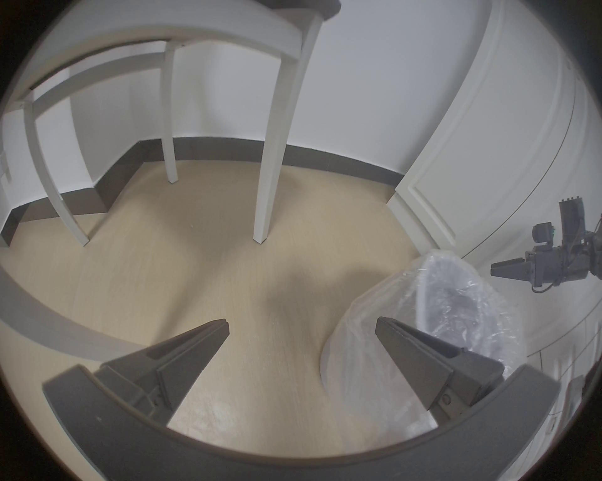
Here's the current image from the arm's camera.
1. Determine the additional camera distance of point (348, 166) over point (284, 323). [millimetres] Tell me briefly.
450 mm farther.
2. Where along the depth axis is point (438, 245), counting from the camera, in millimetres? Tell me briefly.
474 mm.
3. What's the length of the vector from point (197, 172) to point (233, 228), in millimetres? Tell me briefly.
Roughly 302 mm.
4. Report the point-to-point distance between point (438, 245) and point (362, 145). [millimetres] Tell me briefly.
Around 539 mm, point to point.
